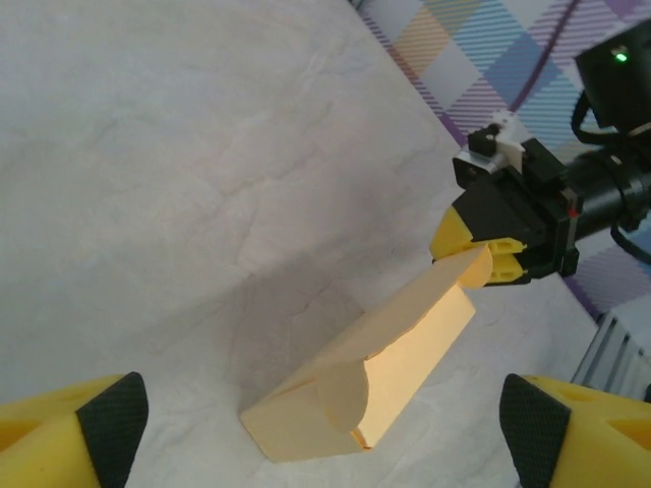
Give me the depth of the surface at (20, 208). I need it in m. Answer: 0.266 metres.
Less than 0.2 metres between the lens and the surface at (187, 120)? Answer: No.
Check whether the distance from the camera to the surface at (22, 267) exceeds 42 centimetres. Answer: No.
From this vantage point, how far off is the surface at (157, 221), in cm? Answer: 31.3 centimetres.
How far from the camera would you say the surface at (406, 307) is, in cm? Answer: 22.8 centimetres.
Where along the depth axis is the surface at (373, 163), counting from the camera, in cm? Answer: 51.0 centimetres.
